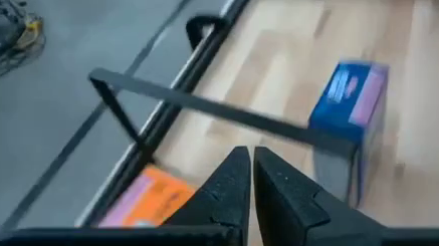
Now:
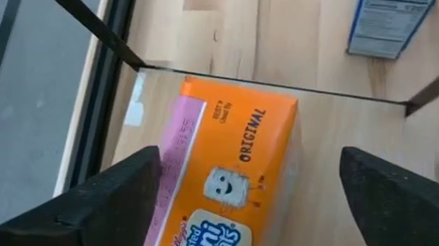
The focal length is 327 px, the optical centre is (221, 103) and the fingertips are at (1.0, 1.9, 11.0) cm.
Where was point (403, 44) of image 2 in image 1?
[346, 192]
